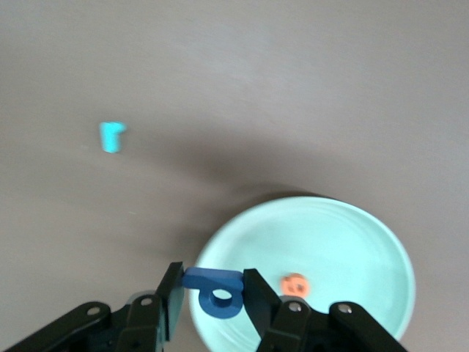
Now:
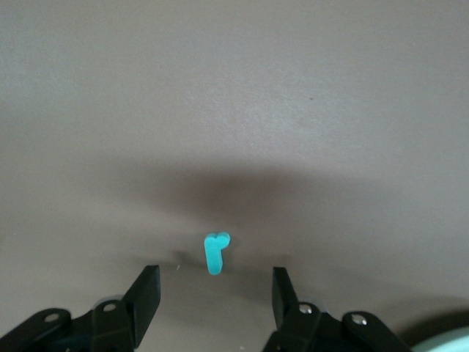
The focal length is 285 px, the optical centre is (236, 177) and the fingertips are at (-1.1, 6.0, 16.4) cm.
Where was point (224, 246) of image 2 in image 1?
[120, 131]
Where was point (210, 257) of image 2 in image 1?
[106, 138]
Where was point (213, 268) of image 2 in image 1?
[109, 146]
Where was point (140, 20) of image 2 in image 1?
out of view
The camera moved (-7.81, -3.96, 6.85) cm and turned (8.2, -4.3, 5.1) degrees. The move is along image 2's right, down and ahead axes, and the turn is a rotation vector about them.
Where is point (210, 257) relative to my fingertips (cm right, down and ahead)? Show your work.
In image 1: (106, 138)
Lens distortion: small
Without the rotation = (106, 138) rotated by (-8.2, 4.3, -5.1) degrees = (131, 190)
Shift in x = 131 - 210 = -79 px
Pixels from centre = 131 - 236 = -105 px
Depth = (focal length · move right - pixels from centre · move ahead) / shift = (285 · (-7.81) - (-105) · 6.85) / (-79) = (-2225.85 - (-719.25)) / (-79) = -1506.6 / (-79) = 19.1 cm
Right of the camera = (x - centre x) · depth / focal length = (210 - 236) · 19.1 / 285 = -1.7 cm
Down from the camera = (y - centre y) · depth / focal length = (257 - 177) · 19.1 / 285 = 5.4 cm
Offset = (right, down, depth) - fingertips = (-1.7, 5.4, 19.1) - (-1.1, 6.0, 16.4) = (-0.6, -0.6, 2.7) cm
Would the fingertips close on that exact spot? no
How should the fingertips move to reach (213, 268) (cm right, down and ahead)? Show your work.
In image 1: (109, 146)
Lens distortion: small
Without the rotation = (109, 146) rotated by (-8.2, 4.3, -5.1) degrees = (134, 197)
Shift in x = 134 - 213 = -79 px
Pixels from centre = 134 - 236 = -102 px
Depth = (focal length · move right - pixels from centre · move ahead) / shift = (285 · (-7.81) - (-102) · 6.85) / (-79) = (-2225.85 - (-698.7)) / (-79) = -1527.15 / (-79) = 19.3 cm
Right of the camera = (x - centre x) · depth / focal length = (213 - 236) · 19.3 / 285 = -1.6 cm
Down from the camera = (y - centre y) · depth / focal length = (268 - 177) · 19.3 / 285 = 6.2 cm
Offset = (right, down, depth) - fingertips = (-1.6, 6.2, 19.3) - (-1.1, 6.0, 16.4) = (-0.5, 0.2, 2.9) cm
Would the fingertips close on that exact spot? no
